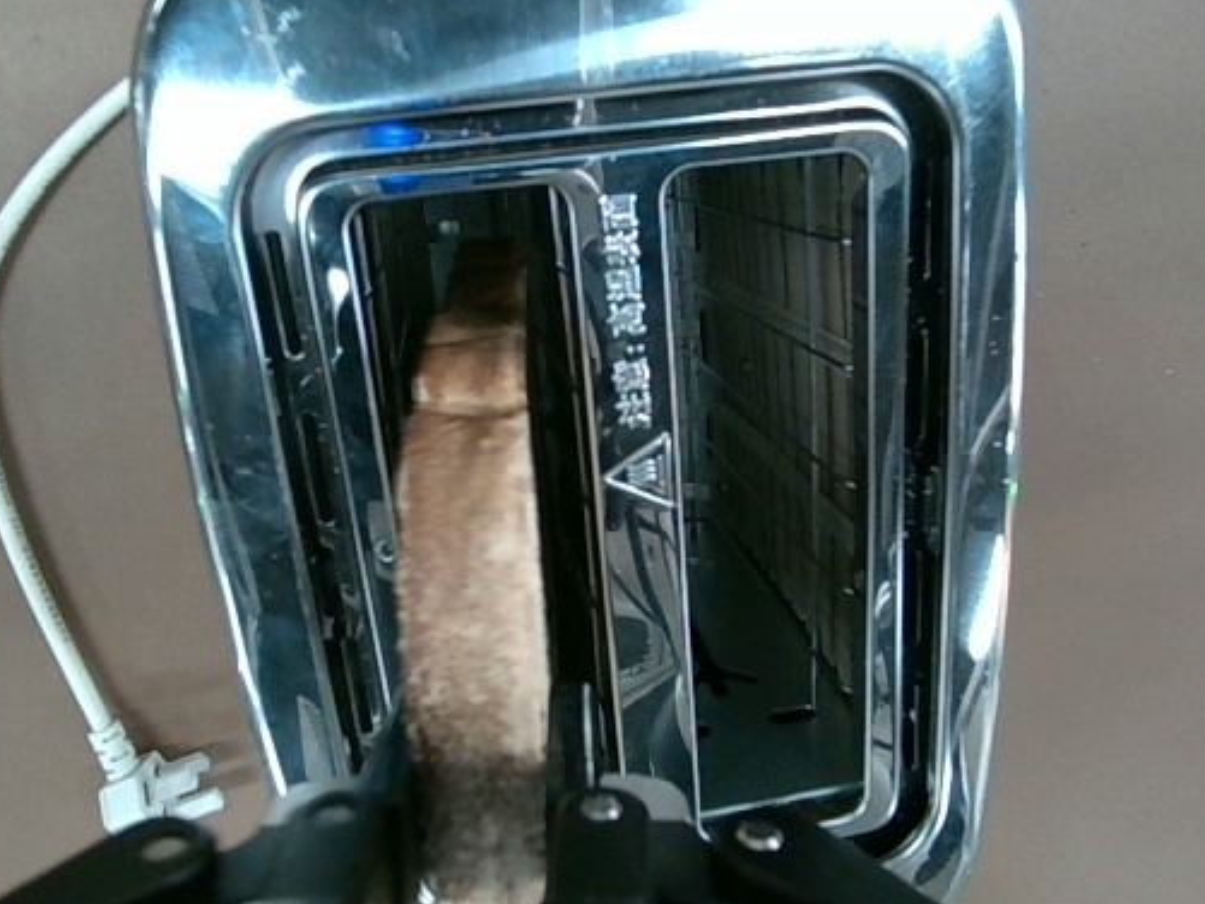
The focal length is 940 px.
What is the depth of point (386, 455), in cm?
16.1
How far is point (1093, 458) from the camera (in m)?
0.39
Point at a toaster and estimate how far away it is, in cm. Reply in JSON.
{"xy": [693, 51], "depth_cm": 14.6}
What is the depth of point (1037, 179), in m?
0.35
